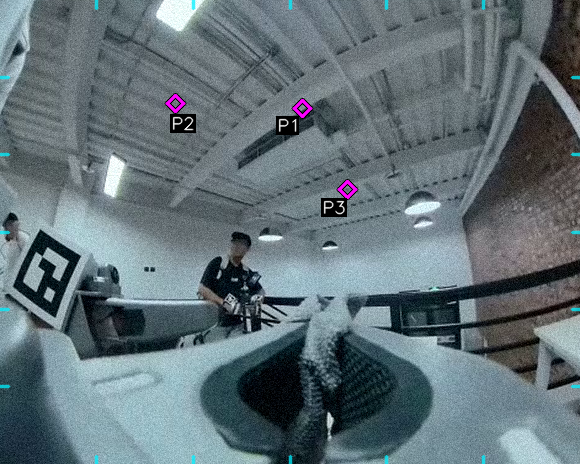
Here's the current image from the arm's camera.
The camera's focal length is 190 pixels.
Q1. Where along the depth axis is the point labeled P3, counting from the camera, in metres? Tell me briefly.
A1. About 4.02 meters.

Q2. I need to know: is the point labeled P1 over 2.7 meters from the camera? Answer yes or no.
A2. No

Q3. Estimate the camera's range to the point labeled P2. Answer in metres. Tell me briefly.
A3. 1.75 meters or so.

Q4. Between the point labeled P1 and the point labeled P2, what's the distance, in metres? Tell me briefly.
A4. Roughly 1.47 meters in a straight line.

